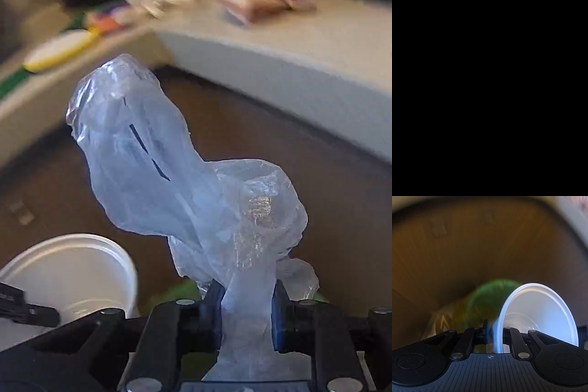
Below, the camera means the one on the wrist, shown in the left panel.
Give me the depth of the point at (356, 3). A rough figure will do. The picture puts the point at (356, 3) at a depth of 29 centimetres.
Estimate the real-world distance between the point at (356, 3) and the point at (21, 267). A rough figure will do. Measured point to point, the point at (356, 3) and the point at (21, 267) are 44 centimetres apart.
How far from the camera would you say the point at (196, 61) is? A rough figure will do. Seen from the camera, the point at (196, 61) lies at a depth of 34 centimetres.
